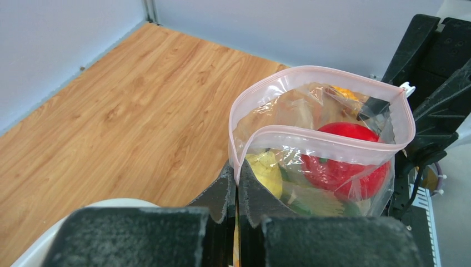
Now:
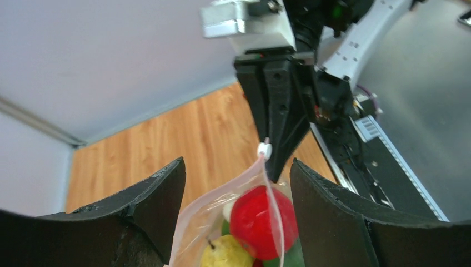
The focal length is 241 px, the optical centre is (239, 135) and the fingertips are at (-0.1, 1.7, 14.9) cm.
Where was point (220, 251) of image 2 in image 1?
[268, 156]
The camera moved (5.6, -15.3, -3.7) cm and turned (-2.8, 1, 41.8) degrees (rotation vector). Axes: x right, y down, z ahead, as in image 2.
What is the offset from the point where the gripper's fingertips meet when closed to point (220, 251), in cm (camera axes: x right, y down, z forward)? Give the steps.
Match in image 1: (268, 156)
Lens distortion: small
Corrected for the turn = (268, 156) rotated by (2.8, -1, -41.8) degrees = (267, 122)
Disparity in y = 122 - 251 = -129 px
Pixels from centre = 122 - 135 = -13 px
Depth = (focal length * move down - pixels from centre * move ahead) / disparity = (241 * (-15.3) - (-13) * (-3.7)) / (-129) = (-3687.3 - 48.1) / (-129) = -3735.4 / (-129) = 29.0 cm
Right of the camera ≈ -2.4 cm
Down from the camera ≈ 14.1 cm
From the fingertips = (right, down, depth) - fingertips = (-2.4, 14.1, 29.0) - (-0.1, 1.7, 14.9) = (-2.3, 12.4, 14.1) cm
Would the fingertips close on that exact spot? no
